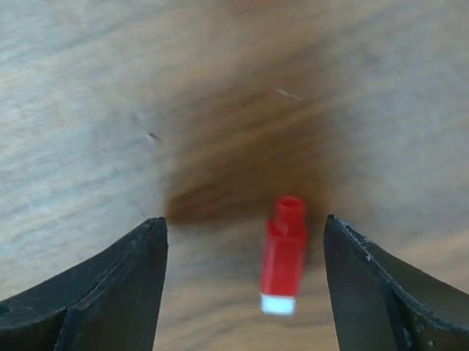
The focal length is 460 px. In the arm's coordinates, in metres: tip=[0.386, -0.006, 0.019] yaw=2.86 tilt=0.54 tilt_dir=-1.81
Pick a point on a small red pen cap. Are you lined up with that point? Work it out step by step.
Small red pen cap: pixel (283, 260)
Spot straight below the gripper: (244, 217)
Error right in the picture ~ 0.013 m
Error up in the picture ~ -0.011 m
Picture right, in the arm's axes = (cos(yaw), sin(yaw)) = (cos(2.86), sin(2.86)) = (-0.961, 0.278)
Picture up, in the arm's axes = (-sin(yaw), cos(yaw)) = (-0.278, -0.961)
Move = error right * picture right + error up * picture up = 0.013 * (-0.961, 0.278) + (-0.011) * (-0.278, -0.961) = (-0.009, 0.014) m
New position = tip + move = (0.386, -0.006) + (-0.009, 0.014) = (0.377, 0.008) m
Length of the move = sqrt((-0.009)**2 + 0.014**2) = 0.017 m
Lined up (within 0.02 m)? 0.017 < 0.02, so yes
